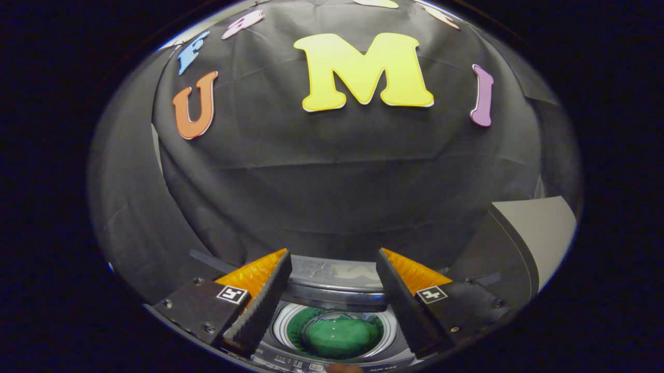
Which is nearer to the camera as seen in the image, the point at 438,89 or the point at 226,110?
the point at 438,89

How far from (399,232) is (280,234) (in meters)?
0.49

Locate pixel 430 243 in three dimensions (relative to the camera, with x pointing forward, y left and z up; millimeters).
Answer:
(611, -412, -274)

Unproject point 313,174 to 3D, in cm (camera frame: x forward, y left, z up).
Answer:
(50.5, 7.2, 5.2)

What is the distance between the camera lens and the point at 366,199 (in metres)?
0.53

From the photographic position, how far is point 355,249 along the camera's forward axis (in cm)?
66.0

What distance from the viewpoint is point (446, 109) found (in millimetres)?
349

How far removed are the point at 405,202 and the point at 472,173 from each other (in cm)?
28.5

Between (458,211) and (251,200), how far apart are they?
2.668 feet

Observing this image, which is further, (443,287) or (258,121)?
(258,121)

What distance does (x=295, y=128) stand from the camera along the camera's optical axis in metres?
0.43

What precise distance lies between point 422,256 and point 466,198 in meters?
0.38

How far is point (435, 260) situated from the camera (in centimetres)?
66.6

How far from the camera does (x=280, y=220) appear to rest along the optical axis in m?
0.62

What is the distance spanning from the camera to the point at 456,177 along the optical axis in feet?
1.49

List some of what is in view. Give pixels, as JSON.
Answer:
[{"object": "small top-loading washing machine", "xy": [332, 357]}, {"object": "pale grey flat panel", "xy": [539, 233]}]

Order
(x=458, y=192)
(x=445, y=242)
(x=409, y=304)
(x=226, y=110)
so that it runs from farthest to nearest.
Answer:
1. (x=445, y=242)
2. (x=458, y=192)
3. (x=226, y=110)
4. (x=409, y=304)

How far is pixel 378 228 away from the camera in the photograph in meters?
0.59
